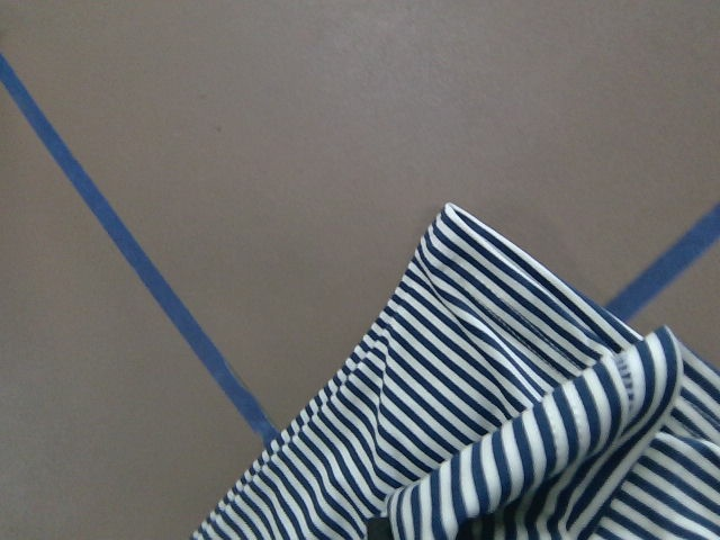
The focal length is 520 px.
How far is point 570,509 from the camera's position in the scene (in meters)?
0.18

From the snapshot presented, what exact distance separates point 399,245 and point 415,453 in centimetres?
8.6

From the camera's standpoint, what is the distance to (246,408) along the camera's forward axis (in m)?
0.23

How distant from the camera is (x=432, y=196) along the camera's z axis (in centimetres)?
22.9

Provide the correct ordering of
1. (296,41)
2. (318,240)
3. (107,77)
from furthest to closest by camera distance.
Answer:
(107,77), (296,41), (318,240)

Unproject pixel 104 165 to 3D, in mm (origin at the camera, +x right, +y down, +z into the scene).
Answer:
(-136, -54, 276)

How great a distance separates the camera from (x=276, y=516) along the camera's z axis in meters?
0.22

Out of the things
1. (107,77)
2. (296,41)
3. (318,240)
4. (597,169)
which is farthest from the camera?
(107,77)

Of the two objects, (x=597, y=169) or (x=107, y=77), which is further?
(x=107, y=77)

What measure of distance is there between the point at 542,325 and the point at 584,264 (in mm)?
31

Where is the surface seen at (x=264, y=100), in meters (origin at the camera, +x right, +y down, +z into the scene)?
(-0.048, -0.083, 0.258)

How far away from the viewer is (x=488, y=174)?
0.737 feet

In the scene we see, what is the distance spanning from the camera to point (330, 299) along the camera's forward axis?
231 millimetres

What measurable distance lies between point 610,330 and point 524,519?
2.97 inches

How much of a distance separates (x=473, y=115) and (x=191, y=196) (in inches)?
5.54

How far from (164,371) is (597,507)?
0.19 m

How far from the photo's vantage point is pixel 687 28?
0.703 ft

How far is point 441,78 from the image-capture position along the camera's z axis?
238 millimetres

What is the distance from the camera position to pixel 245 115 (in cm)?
26.0

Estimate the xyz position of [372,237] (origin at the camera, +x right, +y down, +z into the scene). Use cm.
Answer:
(0.5, -1.4, 23.2)

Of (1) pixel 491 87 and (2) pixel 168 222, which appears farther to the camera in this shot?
(2) pixel 168 222

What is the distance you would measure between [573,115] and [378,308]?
0.12 metres

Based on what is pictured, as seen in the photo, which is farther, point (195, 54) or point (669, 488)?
point (195, 54)
